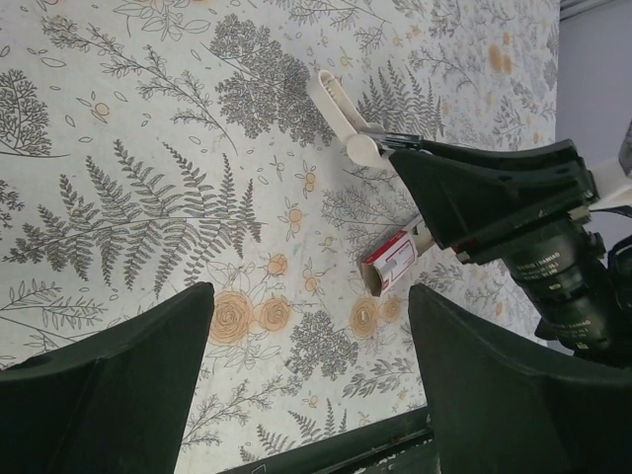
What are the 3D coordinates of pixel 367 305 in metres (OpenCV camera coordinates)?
(0.049, 0.063, 0.380)

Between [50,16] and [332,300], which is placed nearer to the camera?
[50,16]

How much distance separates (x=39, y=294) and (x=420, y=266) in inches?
13.86

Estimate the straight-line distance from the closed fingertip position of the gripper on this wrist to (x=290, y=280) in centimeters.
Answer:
17.2

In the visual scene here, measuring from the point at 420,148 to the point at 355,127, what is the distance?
52mm

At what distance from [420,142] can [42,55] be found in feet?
0.812

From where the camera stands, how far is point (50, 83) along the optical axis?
211 mm

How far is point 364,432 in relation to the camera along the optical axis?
382mm

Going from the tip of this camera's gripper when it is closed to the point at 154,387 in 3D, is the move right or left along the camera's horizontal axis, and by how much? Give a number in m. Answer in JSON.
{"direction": "left", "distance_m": 0.038}

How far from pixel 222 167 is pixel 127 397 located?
0.217 m

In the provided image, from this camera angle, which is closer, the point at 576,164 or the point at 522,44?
the point at 576,164

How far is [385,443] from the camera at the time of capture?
1.323ft

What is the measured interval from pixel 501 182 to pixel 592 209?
6.4 centimetres

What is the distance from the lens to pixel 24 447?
0.190 feet

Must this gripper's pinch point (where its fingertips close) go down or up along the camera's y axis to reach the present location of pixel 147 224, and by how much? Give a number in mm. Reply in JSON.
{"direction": "up", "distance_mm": 30}

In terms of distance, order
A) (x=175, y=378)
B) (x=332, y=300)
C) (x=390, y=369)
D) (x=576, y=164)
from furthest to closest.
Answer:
(x=390, y=369), (x=332, y=300), (x=576, y=164), (x=175, y=378)

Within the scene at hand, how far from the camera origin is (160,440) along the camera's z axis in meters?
0.101

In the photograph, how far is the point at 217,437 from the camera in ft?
0.913

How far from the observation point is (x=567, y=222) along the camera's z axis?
23.9cm

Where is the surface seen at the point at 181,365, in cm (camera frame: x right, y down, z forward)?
(-4.1, 3.7, 11.5)

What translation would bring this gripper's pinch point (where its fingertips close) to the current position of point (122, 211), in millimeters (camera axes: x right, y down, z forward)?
(-117, -37, 87)

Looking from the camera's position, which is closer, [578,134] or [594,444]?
[594,444]

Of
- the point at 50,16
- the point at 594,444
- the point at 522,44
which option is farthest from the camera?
the point at 522,44

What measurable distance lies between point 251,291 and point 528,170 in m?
0.223

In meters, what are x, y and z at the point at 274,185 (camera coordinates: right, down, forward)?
(-0.035, -0.046, 0.308)

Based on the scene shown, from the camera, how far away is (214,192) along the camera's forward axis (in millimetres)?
275

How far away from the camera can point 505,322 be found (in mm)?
576
